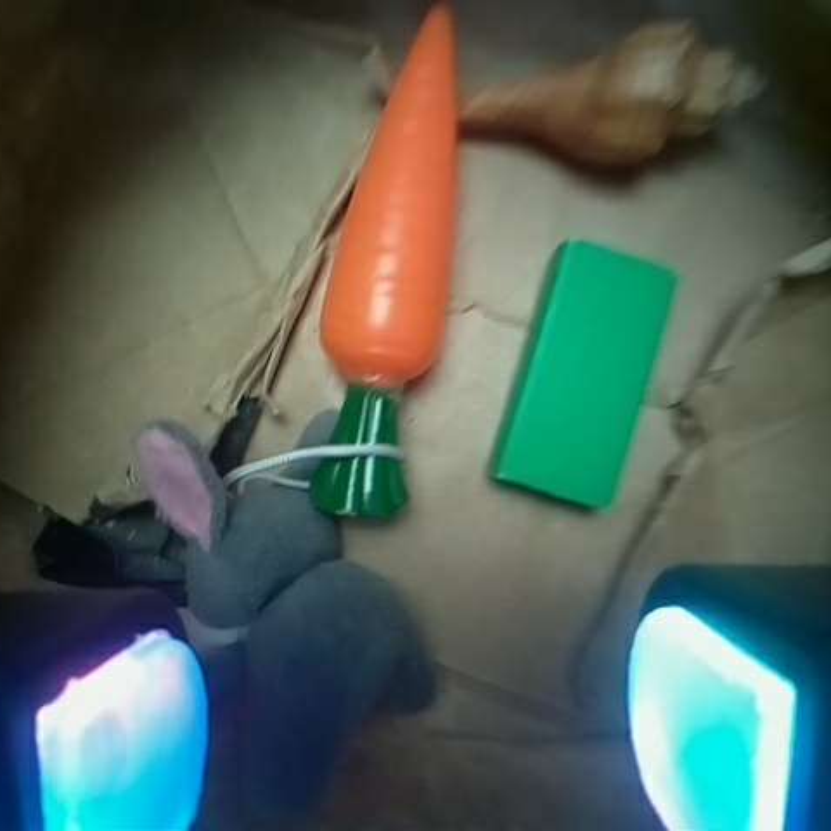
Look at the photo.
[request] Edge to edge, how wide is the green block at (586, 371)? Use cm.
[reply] 3.1 centimetres.
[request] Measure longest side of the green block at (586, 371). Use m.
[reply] 0.062 metres.
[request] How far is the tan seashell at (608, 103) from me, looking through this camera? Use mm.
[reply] 135 millimetres.
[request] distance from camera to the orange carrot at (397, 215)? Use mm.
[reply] 133 millimetres.
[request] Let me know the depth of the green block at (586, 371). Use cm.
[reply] 13.8 centimetres.
